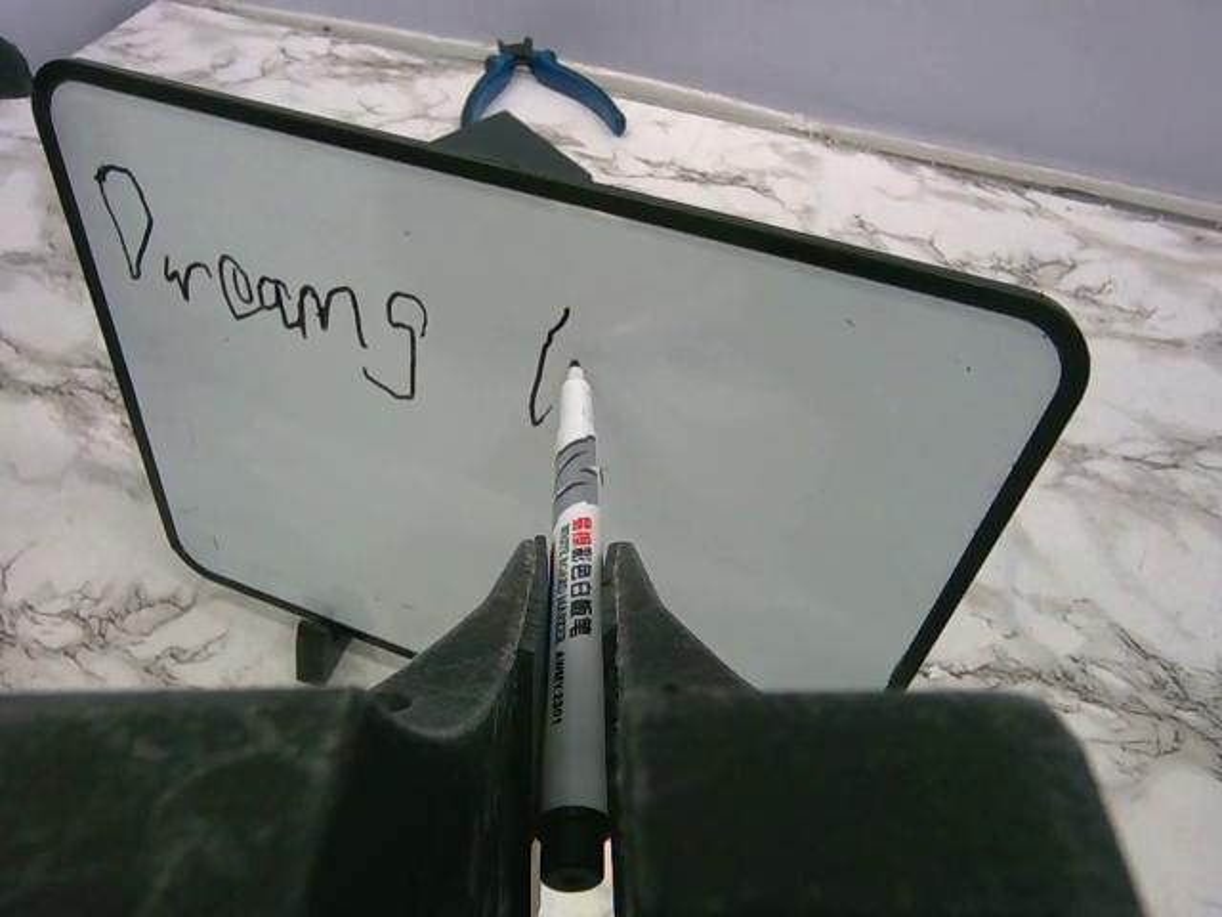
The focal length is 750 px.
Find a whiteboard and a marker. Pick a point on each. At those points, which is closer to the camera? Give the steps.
Whiteboard: at (346, 314), depth ≈ 22.5 cm
Marker: at (575, 826), depth ≈ 8.9 cm
Comparison: 8.9 < 22.5
Closer to the camera: marker
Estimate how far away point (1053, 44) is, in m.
0.510
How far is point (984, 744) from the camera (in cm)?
3.3
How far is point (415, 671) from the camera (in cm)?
8.7
